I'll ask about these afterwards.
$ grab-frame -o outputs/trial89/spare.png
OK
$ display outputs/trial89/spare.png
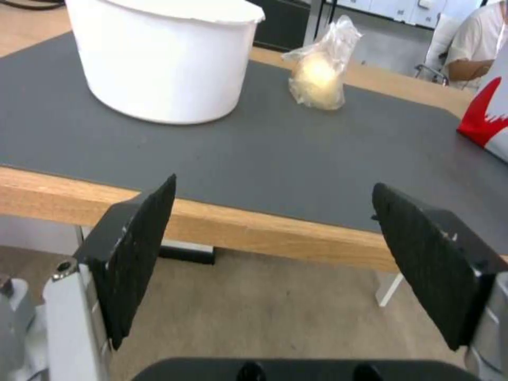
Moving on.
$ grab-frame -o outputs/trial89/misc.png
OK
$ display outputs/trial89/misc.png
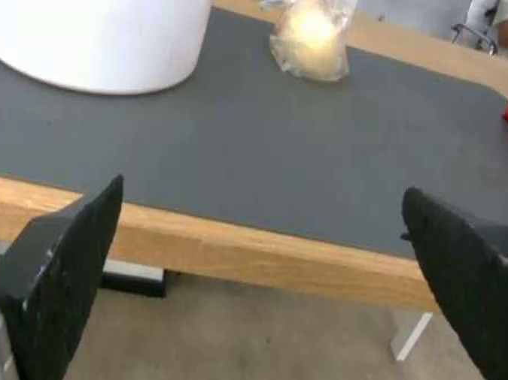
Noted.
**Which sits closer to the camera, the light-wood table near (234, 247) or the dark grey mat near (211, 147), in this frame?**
The light-wood table

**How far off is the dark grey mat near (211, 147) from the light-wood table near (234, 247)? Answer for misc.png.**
7.8 cm

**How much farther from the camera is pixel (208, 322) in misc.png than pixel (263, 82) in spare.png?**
65.6 cm

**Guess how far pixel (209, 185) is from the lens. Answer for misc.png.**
24.6 cm

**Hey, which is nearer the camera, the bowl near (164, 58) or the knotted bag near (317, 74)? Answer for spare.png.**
The bowl

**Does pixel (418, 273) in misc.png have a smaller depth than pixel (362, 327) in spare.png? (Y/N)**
Y

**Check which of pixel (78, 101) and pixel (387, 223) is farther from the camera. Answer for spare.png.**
Pixel (78, 101)

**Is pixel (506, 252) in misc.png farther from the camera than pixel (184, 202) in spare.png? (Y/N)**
N

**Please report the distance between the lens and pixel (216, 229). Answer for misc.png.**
22.3 cm

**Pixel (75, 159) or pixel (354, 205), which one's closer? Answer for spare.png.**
Pixel (75, 159)

